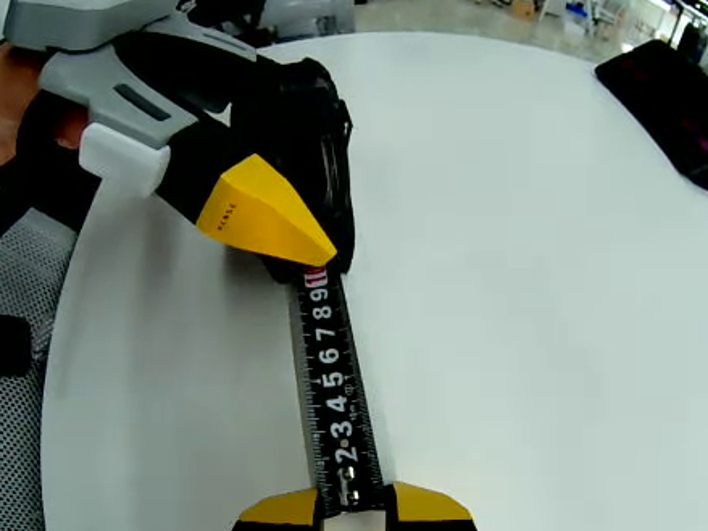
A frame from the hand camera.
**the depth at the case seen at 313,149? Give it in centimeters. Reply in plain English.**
Along the camera's viewing axis, the case seen at 313,149 is 13.6 centimeters out.

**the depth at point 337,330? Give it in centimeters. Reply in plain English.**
Along the camera's viewing axis, point 337,330 is 12.6 centimeters out.

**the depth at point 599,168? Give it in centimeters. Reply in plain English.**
Along the camera's viewing axis, point 599,168 is 20.1 centimeters out.

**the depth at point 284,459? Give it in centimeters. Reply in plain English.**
Along the camera's viewing axis, point 284,459 is 12.0 centimeters out.

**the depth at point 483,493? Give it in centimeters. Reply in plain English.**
Along the camera's viewing axis, point 483,493 is 10.8 centimeters out.

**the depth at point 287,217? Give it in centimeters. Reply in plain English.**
Along the camera's viewing axis, point 287,217 is 12.1 centimeters out.

